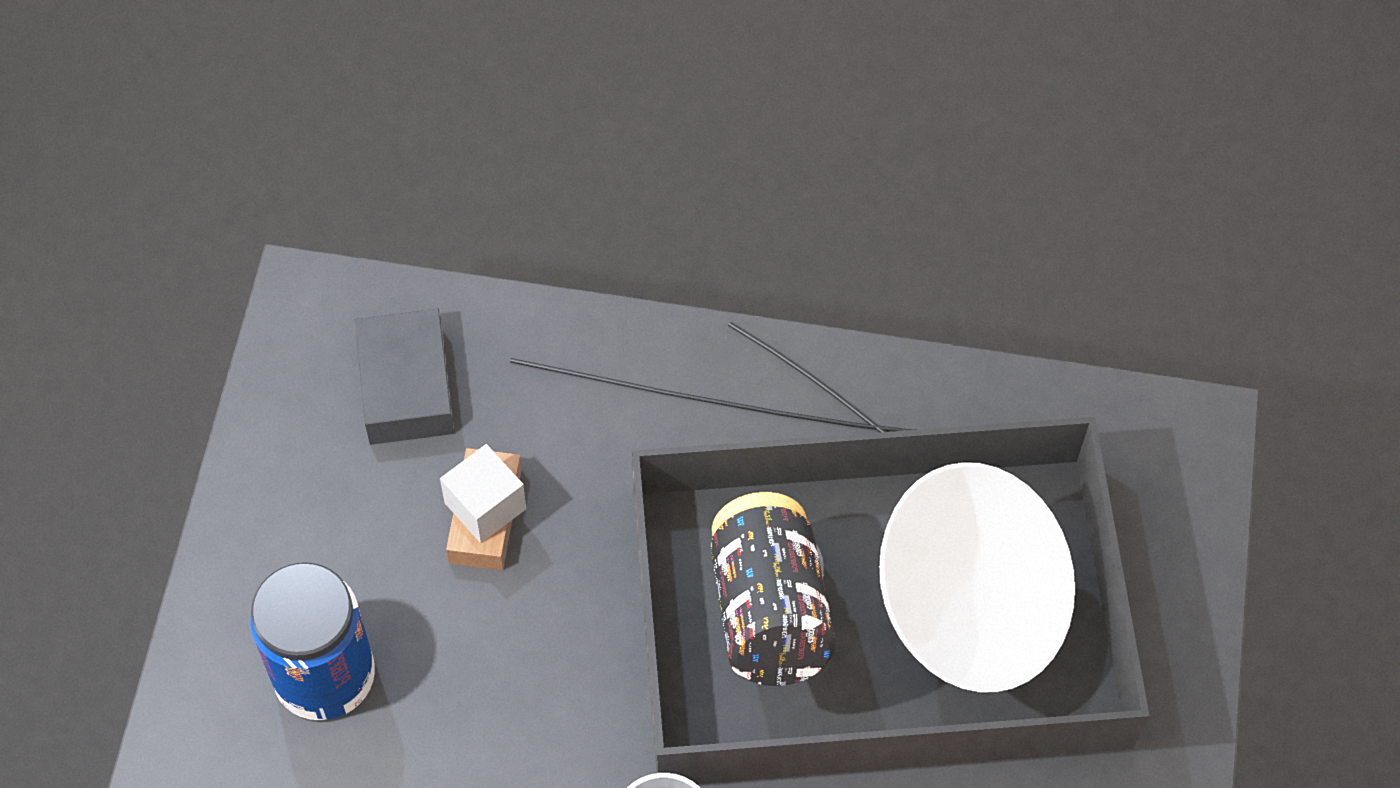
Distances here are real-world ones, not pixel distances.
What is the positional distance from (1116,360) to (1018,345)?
11.7 centimetres

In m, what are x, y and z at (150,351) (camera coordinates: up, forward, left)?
(0.051, 2.901, 0.654)

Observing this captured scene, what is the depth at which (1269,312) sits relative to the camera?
294.1 cm

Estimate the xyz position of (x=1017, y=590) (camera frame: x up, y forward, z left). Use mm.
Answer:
(-158, 1959, -255)

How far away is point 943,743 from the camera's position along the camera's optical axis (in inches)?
74.48

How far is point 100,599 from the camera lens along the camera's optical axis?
108.34 inches

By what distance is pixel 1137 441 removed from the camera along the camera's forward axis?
2071 millimetres

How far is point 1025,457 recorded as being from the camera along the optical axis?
2.04 meters

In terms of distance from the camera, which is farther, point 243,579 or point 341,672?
point 243,579

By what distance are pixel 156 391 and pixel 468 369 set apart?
0.90 meters

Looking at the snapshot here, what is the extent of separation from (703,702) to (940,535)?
23.2 centimetres

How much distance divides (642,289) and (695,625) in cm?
101.4

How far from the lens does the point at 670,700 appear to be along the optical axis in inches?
76.98

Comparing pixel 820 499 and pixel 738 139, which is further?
pixel 738 139

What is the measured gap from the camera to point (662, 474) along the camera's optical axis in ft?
6.60

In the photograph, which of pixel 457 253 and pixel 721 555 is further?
pixel 457 253

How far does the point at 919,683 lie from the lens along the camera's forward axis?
1964mm

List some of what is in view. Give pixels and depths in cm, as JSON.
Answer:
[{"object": "bowl", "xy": [977, 577], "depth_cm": 195.4}]
